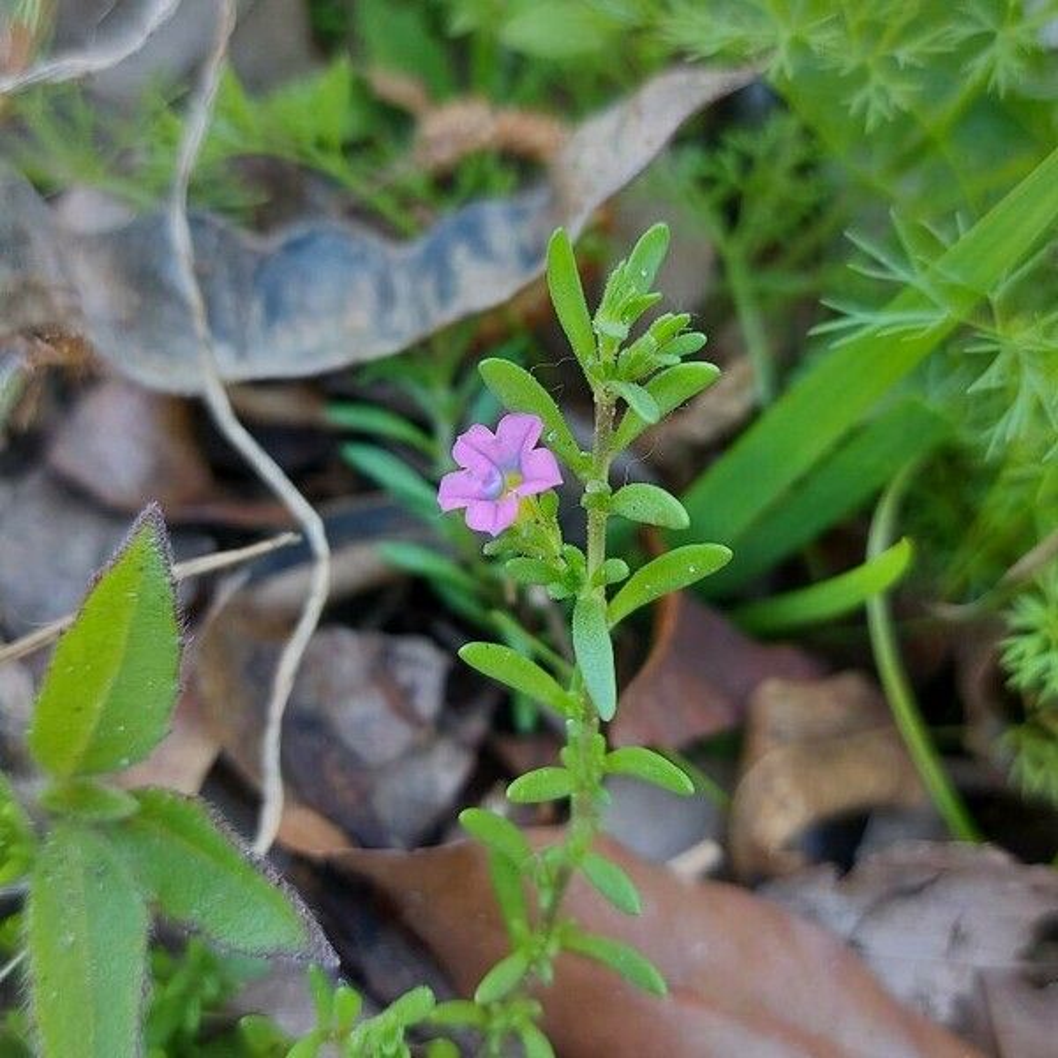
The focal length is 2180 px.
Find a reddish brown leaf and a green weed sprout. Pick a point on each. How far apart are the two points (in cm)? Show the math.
Reddish brown leaf: at (699, 678), depth: about 20.2 cm
Green weed sprout: at (596, 605), depth: about 14.9 cm
Difference in the image plane: about 1.4 cm
Depth difference = 20.2 - 14.9 = 5.3 cm
Distance = sqrt(difference in the image plane^2 + depth difference^2) = sqrt(1.4^2 + 5.3^2) = 5.5 cm
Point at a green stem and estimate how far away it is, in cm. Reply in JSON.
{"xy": [900, 676], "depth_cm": 20.4}
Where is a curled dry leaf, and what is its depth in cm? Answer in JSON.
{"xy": [342, 722], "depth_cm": 20.0}
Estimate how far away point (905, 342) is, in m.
0.187
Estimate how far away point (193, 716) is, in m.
0.194
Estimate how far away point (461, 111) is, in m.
0.228
